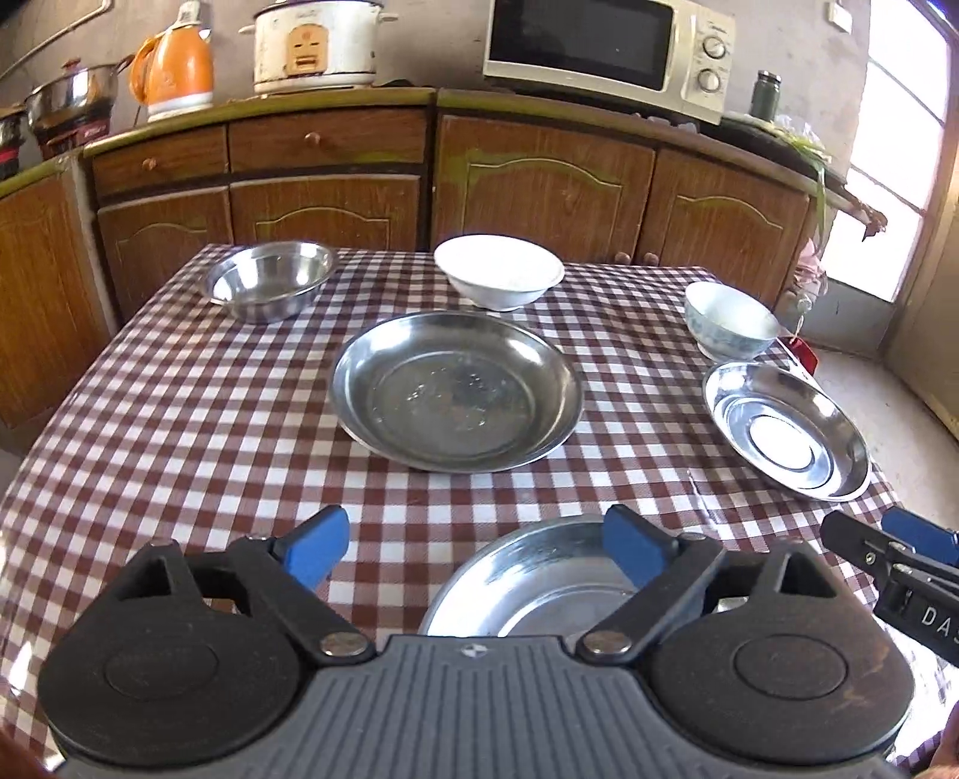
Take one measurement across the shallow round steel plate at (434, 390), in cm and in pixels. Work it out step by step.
True size: about 20.6 cm
Edges: (331, 383), (582, 401)
Size in pixels = sqrt((582 - 331)^2 + (401 - 383)^2) = 252 px
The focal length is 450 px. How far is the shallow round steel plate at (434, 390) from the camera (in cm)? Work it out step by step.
Distance = focal length * true size / size in pixels = 450 * 20.6 / 252 = 36.8 cm
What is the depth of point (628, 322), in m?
0.533
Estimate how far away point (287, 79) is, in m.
0.628
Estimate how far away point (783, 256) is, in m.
0.736
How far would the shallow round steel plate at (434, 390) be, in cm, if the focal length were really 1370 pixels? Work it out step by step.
Distance = focal length * true size / size in pixels = 1370 * 20.6 / 252 = 112.0 cm
